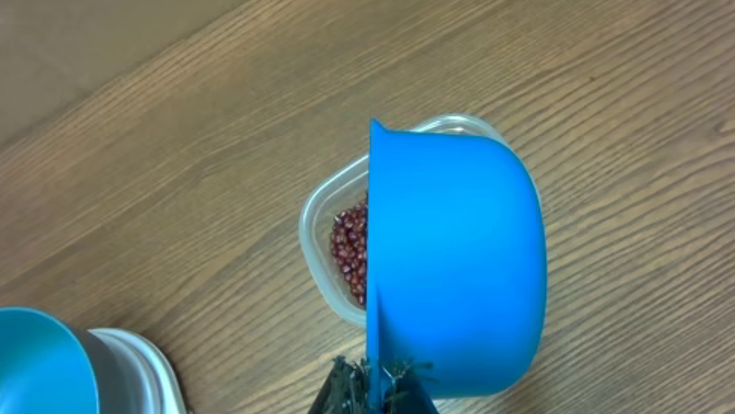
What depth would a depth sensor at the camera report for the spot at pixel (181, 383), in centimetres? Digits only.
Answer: 40.6
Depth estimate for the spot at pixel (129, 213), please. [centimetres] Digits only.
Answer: 47.5
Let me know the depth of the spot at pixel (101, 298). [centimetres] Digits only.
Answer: 45.1
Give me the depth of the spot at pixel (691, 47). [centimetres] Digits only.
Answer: 40.4
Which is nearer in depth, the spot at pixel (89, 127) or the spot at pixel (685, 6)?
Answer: spot at pixel (685, 6)
